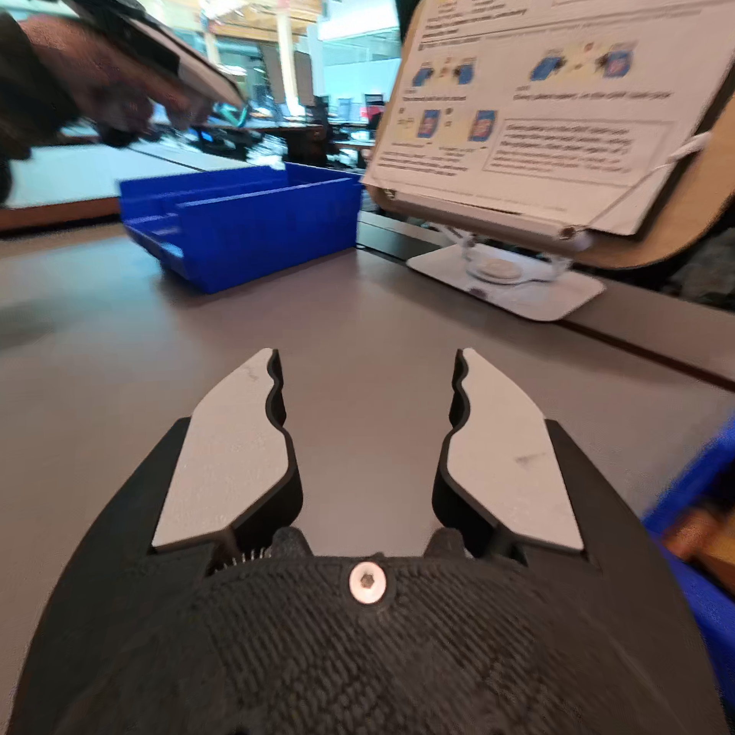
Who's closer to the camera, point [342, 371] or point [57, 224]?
point [342, 371]
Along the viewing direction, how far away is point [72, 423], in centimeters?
22.7cm
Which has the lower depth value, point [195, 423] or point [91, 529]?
point [91, 529]
